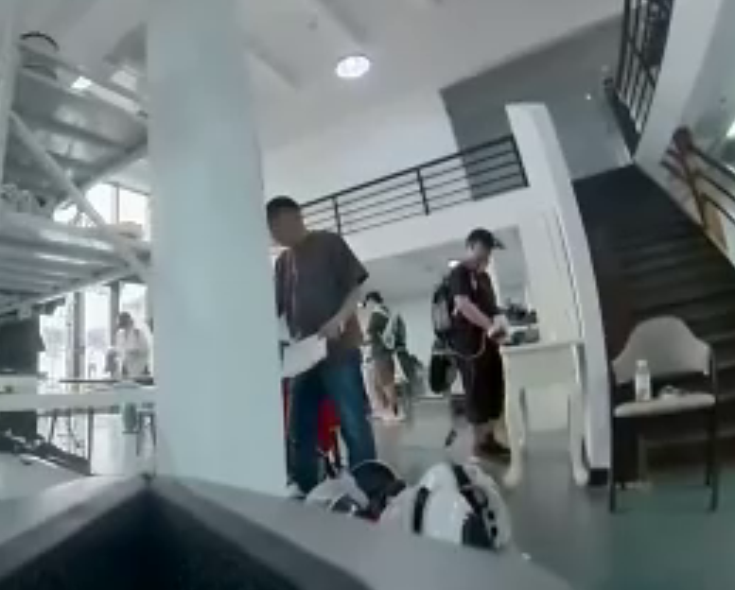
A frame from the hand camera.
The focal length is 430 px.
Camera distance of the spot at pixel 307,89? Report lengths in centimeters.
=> In this image, the depth of the spot at pixel 307,89 is roughly 662.2 cm.
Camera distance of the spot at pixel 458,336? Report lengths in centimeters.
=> In this image, the depth of the spot at pixel 458,336 is roughly 301.5 cm.
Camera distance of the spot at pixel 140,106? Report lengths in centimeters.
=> In this image, the depth of the spot at pixel 140,106 is roughly 101.1 cm.
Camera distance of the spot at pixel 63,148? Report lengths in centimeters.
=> In this image, the depth of the spot at pixel 63,148 is roughly 105.5 cm.
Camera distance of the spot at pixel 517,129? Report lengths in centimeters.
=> In this image, the depth of the spot at pixel 517,129 is roughly 503.1 cm.
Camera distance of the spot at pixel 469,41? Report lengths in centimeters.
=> In this image, the depth of the spot at pixel 469,41 is roughly 582.2 cm.
